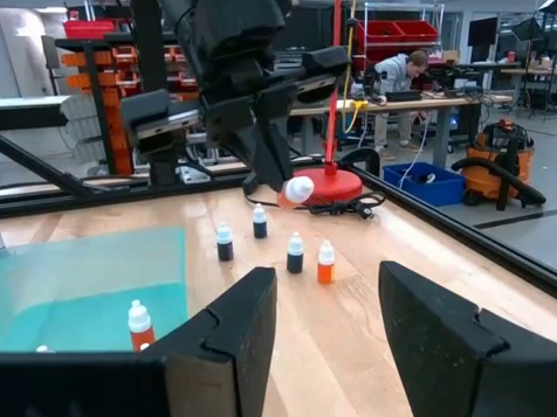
Distance from camera to point column 112, row 26: does it exceed 5 m? Yes or no?
No.
Distance from camera to point column 83, row 332: does it exceed 0.16 m? Yes or no?
Yes.
Distance from camera to point column 222, row 272: does it exceed 0.9 m? Yes or no?
No.
Distance from camera to point column 117, row 168: does it exceed 5.7 m? Yes or no?
No.
Distance from camera to point column 259, row 82: does it exceed 0.5 m? Yes or no?
No.
Distance from camera to point column 552, row 22: does it exceed 2 m? Yes or no?
Yes.
